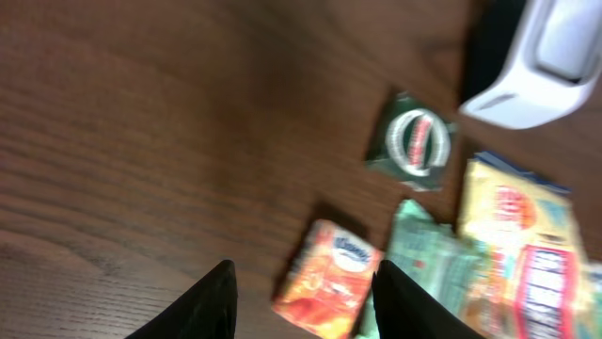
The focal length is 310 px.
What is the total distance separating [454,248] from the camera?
23.3cm

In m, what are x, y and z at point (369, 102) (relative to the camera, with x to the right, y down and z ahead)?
(0.058, -0.060, 0.268)

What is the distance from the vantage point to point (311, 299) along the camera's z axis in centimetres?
20.7

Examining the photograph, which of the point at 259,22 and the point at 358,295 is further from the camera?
the point at 259,22

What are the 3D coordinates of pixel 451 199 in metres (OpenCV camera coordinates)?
(0.138, 0.027, 0.286)

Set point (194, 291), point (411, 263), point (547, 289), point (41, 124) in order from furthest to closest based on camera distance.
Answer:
point (547, 289), point (411, 263), point (41, 124), point (194, 291)

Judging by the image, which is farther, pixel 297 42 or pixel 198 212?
pixel 297 42

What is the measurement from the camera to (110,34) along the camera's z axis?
0.21 meters

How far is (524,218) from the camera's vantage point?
265 mm

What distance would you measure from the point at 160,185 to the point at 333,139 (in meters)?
0.14

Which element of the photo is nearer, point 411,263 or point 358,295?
point 358,295

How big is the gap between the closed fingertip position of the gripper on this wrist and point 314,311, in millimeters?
127

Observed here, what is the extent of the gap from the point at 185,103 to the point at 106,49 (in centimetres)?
6.2

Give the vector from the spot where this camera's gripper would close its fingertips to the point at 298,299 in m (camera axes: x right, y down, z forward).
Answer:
(-0.002, 0.054, 0.111)

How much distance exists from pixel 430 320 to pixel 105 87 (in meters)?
0.23

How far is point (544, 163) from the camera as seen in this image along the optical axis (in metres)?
0.33

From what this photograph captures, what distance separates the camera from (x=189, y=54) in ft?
0.74

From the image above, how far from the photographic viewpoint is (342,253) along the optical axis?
0.21m

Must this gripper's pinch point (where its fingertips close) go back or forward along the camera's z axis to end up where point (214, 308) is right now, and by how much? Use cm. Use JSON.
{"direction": "back", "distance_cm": 1.7}

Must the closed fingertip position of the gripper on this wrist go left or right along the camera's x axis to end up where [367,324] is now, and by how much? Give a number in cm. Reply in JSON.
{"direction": "right", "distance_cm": 5.0}

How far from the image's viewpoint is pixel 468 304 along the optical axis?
0.26m

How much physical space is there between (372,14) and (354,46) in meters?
0.04

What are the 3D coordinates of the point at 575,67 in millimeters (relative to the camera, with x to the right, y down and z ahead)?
(226, -86, 252)

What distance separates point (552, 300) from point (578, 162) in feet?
0.61

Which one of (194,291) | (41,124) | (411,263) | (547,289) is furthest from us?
(547,289)

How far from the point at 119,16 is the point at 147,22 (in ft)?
0.06

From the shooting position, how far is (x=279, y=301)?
8.18 inches
